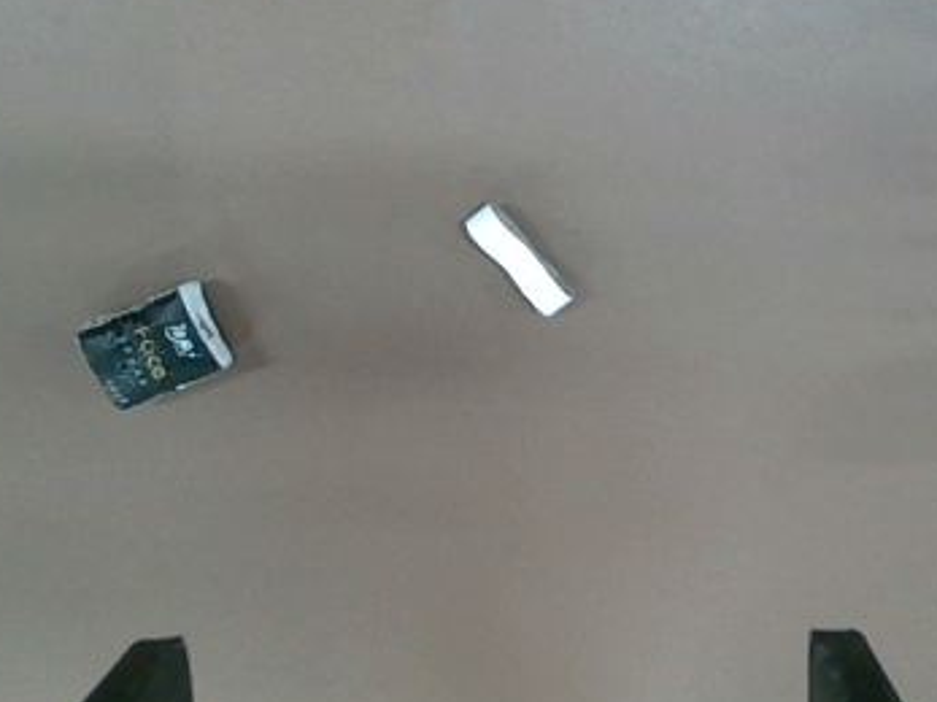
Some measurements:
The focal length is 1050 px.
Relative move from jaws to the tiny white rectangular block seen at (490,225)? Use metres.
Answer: You'd move 0.030 metres left, 0.035 metres up and 0.427 metres forward.
